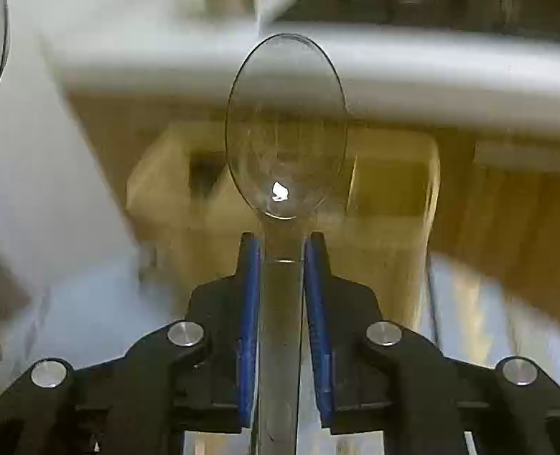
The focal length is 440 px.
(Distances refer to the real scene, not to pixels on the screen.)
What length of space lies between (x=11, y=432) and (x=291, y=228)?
3.51 inches

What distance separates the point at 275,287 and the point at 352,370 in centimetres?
4.3

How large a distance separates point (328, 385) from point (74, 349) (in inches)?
14.15

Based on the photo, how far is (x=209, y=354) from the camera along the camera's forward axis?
0.268 feet

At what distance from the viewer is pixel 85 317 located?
0.390 m

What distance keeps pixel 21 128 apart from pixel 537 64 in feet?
2.303

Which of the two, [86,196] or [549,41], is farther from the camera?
[86,196]

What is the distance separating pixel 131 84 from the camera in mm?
562

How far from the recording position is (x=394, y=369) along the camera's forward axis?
0.076 metres

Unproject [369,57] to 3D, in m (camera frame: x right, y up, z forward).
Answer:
(0.094, 0.176, 0.430)

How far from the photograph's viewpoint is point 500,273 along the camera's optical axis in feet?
1.865

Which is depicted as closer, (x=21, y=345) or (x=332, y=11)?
(x=21, y=345)

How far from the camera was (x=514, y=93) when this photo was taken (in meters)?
0.367

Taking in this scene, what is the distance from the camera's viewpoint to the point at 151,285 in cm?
40.7

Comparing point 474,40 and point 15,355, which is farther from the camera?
point 474,40

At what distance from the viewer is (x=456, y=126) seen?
427mm

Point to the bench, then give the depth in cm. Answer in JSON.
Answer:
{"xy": [558, 366], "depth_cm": 27.4}

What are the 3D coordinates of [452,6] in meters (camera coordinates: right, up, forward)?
(0.232, 0.284, 0.500)
